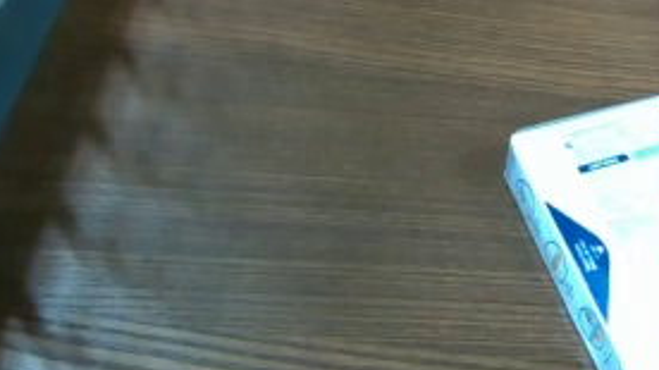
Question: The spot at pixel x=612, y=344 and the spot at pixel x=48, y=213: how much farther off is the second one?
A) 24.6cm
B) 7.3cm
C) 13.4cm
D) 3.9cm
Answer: B) 7.3cm

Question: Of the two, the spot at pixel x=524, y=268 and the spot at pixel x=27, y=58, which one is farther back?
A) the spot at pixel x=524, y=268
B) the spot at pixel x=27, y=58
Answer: B) the spot at pixel x=27, y=58

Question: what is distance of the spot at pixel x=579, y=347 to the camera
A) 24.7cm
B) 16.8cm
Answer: A) 24.7cm

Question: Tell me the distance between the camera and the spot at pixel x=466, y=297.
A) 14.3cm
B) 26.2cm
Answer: B) 26.2cm

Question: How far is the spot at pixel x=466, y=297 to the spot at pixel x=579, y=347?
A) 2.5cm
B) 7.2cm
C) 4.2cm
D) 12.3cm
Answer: C) 4.2cm

